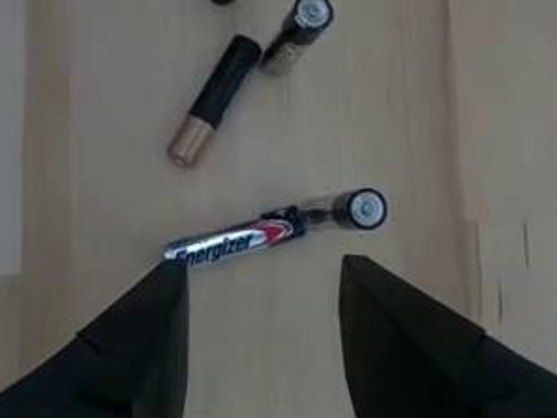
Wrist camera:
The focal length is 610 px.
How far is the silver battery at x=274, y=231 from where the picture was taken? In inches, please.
7.2 in
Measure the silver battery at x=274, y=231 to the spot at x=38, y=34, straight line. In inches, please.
3.7 in
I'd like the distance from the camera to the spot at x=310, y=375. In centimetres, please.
19.0 cm
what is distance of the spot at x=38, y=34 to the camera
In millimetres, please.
177 mm
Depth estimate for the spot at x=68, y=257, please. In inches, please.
6.9 in
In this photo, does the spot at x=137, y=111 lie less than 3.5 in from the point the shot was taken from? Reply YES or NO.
NO
